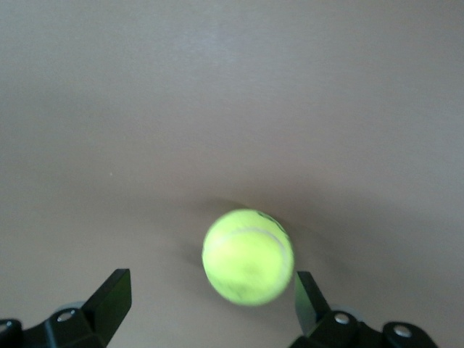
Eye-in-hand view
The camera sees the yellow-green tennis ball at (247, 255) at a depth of 19 centimeters.
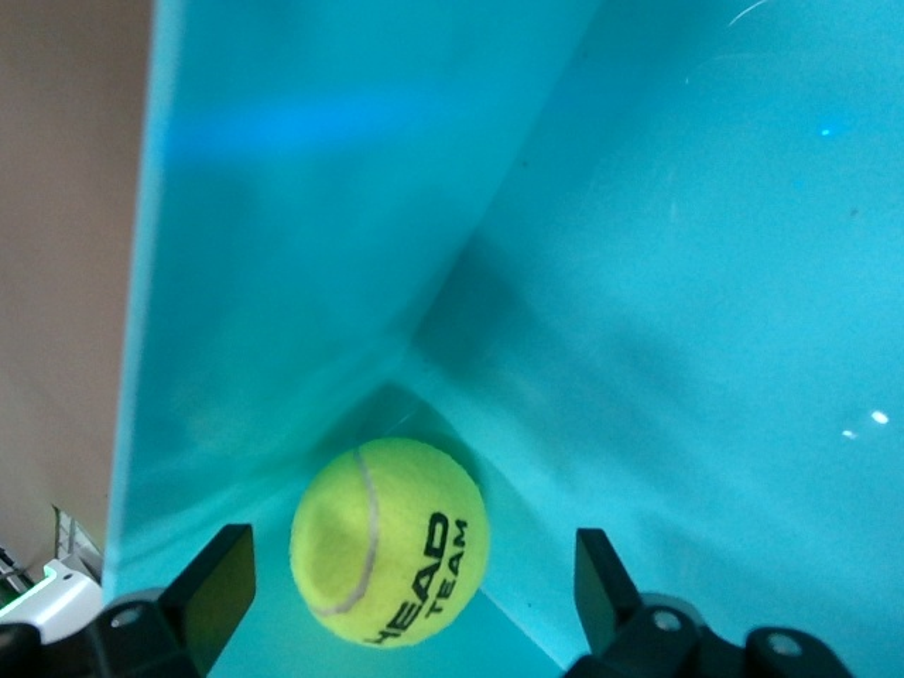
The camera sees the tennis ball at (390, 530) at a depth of 16 centimeters.
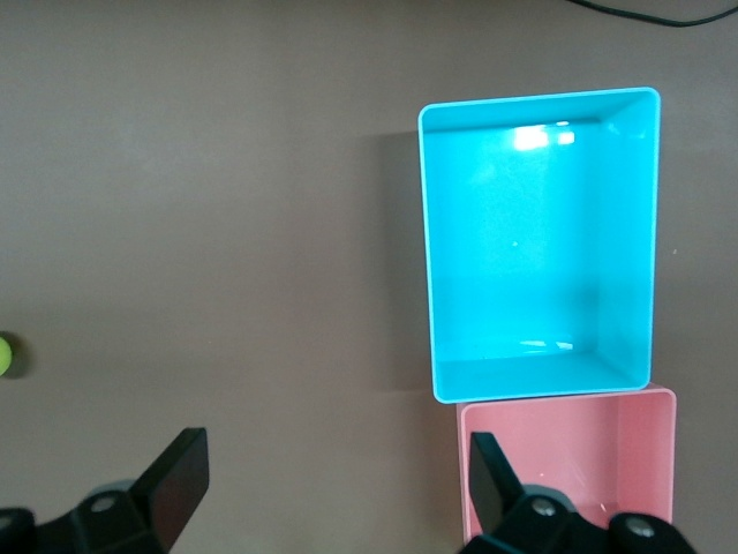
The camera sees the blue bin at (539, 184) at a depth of 55 centimeters.
